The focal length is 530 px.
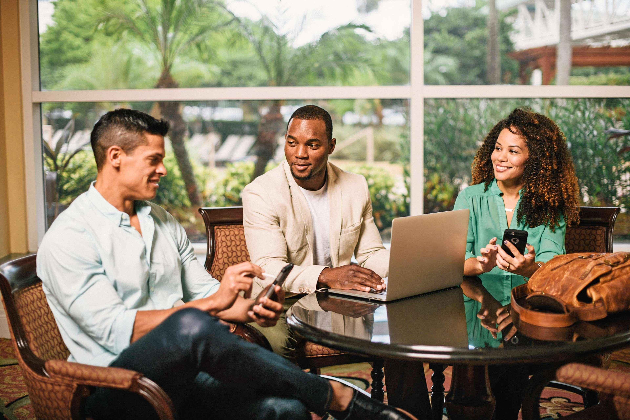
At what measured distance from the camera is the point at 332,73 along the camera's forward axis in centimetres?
348

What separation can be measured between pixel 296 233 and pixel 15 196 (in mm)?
2286

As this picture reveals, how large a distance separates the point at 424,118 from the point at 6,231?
2.85 metres

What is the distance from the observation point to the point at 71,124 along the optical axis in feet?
11.6

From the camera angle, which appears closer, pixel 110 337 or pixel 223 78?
pixel 110 337

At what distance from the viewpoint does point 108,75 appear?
3480mm

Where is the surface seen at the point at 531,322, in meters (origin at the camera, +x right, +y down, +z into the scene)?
(0.60, 0.31, 1.48)

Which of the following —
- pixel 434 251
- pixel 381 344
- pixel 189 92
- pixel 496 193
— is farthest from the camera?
pixel 189 92

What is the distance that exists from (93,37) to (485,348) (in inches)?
126

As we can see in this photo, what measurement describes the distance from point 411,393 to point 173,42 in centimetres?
268

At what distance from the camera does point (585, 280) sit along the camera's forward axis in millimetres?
1527

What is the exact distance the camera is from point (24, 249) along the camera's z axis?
358 centimetres

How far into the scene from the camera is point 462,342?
4.33ft

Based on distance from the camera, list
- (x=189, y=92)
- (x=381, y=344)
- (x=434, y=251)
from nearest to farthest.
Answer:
1. (x=381, y=344)
2. (x=434, y=251)
3. (x=189, y=92)

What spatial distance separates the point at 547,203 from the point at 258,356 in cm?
153

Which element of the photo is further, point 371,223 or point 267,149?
point 267,149

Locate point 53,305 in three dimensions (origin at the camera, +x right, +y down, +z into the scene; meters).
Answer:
(-0.76, 0.28, 1.55)

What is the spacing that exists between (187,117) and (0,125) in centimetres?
117

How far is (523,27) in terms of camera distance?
3.46 meters

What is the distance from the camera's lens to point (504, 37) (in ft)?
11.4

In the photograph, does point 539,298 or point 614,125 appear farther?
point 614,125

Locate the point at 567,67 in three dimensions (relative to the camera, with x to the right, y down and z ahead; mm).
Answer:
(1631, -925, 3445)

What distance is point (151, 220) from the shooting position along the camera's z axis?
5.79 ft
